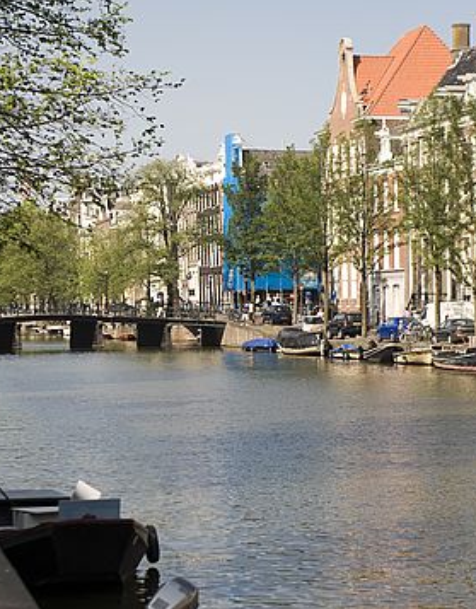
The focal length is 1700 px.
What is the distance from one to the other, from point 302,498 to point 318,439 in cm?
1350

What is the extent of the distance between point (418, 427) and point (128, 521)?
89.6 feet

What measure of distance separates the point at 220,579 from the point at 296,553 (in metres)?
2.71

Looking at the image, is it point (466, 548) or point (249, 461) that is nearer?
point (466, 548)

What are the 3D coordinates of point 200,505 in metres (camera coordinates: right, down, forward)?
(-0.71, 3.82, 32.20)

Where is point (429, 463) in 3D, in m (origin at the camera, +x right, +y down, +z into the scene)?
(4.46, 3.71, 39.65)

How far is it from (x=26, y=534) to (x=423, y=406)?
36.5 metres

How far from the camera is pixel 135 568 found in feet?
76.4

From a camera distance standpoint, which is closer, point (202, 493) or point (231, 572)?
point (231, 572)

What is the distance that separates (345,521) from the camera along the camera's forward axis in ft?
97.7

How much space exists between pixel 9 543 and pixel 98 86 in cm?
743

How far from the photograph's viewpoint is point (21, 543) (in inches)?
890

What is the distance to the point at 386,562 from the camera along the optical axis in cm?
2520

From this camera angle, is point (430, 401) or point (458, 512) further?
point (430, 401)

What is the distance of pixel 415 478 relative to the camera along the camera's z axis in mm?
36556

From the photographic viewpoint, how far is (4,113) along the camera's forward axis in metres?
25.4

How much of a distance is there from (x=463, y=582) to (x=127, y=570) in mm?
4623

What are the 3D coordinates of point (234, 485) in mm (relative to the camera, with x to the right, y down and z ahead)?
(-72, 3812, 35789)

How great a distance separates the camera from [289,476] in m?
37.4

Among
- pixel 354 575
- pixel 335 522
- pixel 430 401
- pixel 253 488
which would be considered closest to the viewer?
pixel 354 575

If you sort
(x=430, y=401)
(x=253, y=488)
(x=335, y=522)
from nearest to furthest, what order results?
(x=335, y=522) < (x=253, y=488) < (x=430, y=401)

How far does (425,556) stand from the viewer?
2567 centimetres

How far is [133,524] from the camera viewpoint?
75.7 feet
